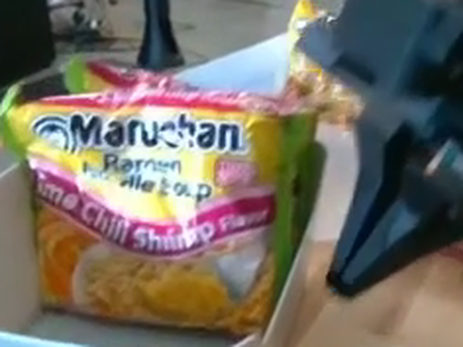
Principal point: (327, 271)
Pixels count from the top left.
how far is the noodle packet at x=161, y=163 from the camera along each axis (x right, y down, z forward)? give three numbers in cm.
-7.2, -4.7, 27.9
